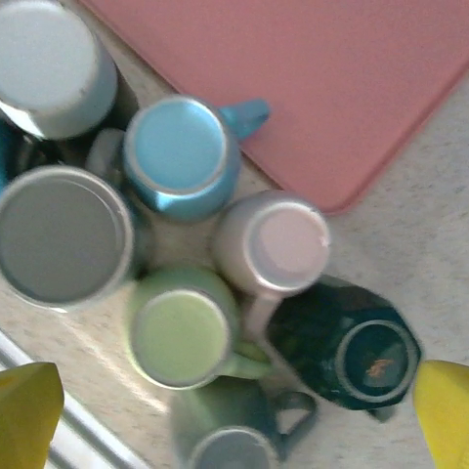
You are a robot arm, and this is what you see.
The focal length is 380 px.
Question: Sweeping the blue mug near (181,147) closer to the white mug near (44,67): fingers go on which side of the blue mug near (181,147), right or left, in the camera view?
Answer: Right.

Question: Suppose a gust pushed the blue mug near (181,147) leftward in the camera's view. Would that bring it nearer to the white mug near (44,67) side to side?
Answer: Yes.

